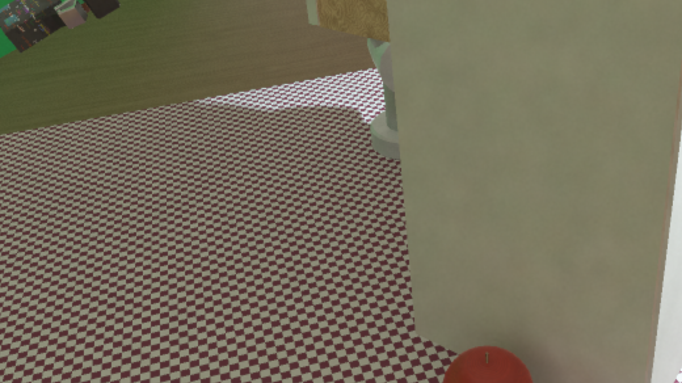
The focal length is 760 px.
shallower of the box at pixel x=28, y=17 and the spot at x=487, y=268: spot at x=487, y=268
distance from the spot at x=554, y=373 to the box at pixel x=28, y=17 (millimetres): 715
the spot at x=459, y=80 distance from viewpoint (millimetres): 601
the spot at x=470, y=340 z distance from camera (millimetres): 753
